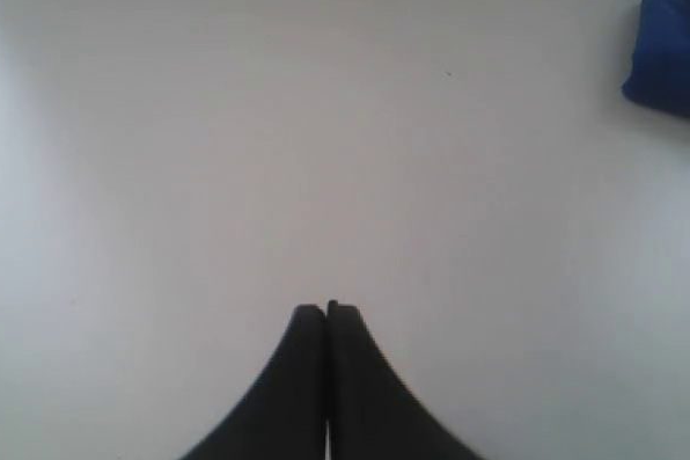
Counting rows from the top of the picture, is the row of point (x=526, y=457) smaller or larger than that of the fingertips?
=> Larger
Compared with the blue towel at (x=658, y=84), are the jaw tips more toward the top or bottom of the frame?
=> Bottom
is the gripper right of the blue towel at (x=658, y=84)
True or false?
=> False
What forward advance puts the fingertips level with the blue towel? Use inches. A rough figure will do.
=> 9 inches
